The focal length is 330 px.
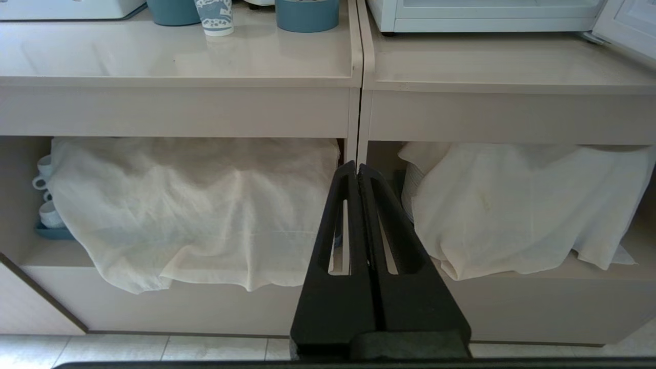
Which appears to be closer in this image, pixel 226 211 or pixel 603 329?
pixel 226 211

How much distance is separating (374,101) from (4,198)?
2.906 feet

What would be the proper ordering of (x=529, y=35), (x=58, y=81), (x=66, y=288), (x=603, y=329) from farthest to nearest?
(x=603, y=329) > (x=66, y=288) > (x=529, y=35) > (x=58, y=81)

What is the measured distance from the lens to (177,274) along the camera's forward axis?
2.577 feet

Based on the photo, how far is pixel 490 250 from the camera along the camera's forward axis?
778mm

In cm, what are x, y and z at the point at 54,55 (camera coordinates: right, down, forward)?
(-43.0, -20.6, 51.7)

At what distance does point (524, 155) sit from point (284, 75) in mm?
505

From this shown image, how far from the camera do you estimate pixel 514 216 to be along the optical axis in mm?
740

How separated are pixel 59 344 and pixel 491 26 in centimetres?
145.4

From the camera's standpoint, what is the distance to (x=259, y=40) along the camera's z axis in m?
0.563

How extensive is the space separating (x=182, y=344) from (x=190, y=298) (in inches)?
10.57

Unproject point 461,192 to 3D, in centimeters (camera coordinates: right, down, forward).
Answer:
(28.4, 1.1, 72.0)

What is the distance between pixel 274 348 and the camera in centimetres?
104.3

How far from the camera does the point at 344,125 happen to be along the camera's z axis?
514 mm

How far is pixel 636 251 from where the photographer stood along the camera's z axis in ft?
2.761

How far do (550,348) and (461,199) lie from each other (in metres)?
0.694

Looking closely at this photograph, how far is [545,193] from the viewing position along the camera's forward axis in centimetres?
71.0

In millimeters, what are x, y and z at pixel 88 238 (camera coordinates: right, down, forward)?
(-576, 121, 789)

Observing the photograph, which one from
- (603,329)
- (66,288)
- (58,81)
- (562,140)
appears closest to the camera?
(58,81)

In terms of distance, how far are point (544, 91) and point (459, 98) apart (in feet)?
0.368

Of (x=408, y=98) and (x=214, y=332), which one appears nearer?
(x=408, y=98)

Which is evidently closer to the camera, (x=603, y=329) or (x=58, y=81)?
(x=58, y=81)

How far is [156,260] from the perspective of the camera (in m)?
0.813
